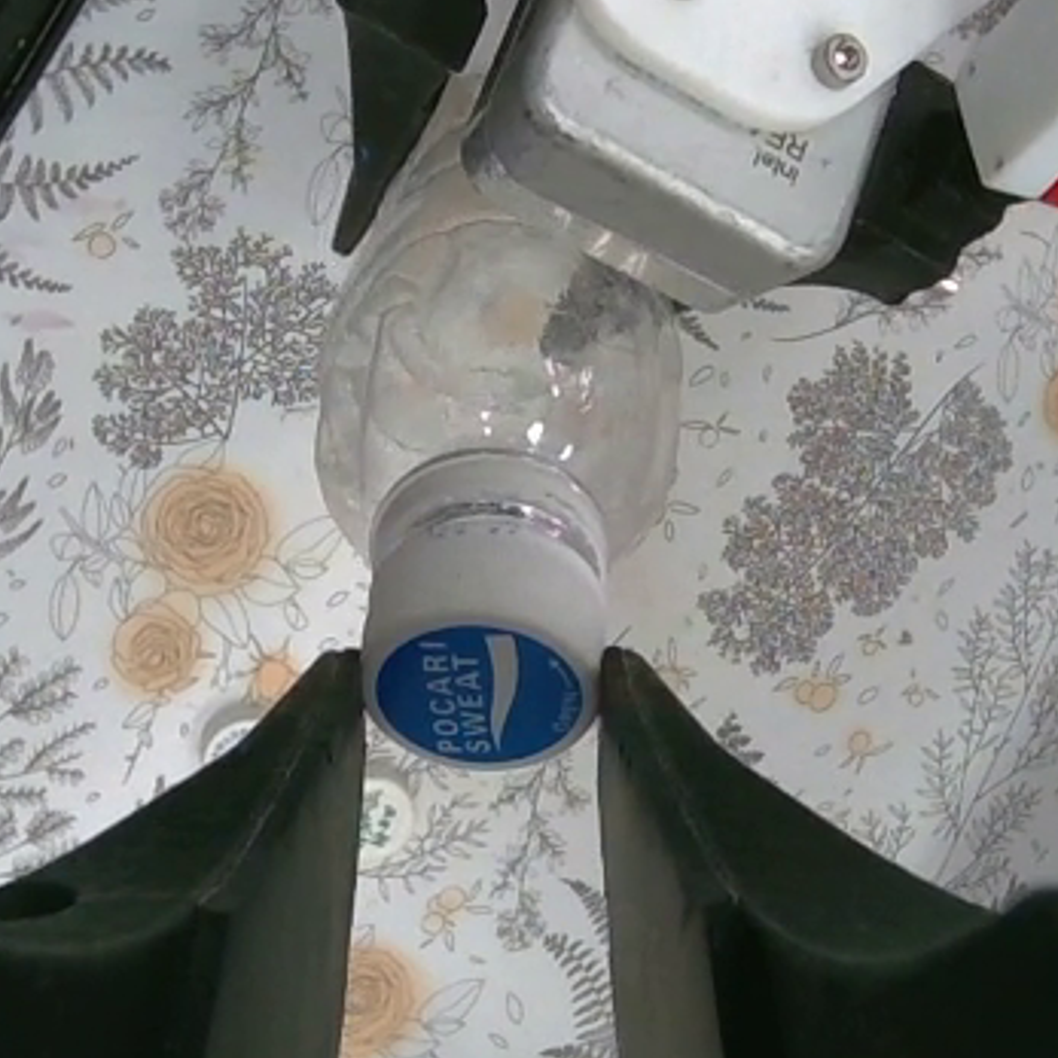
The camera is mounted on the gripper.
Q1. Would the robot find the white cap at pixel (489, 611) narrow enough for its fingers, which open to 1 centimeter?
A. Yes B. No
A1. B

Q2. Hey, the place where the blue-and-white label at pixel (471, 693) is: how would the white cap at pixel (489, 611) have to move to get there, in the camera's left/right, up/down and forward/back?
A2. Left by 0.2 centimeters, down by 1.0 centimeters, forward by 0.4 centimeters.

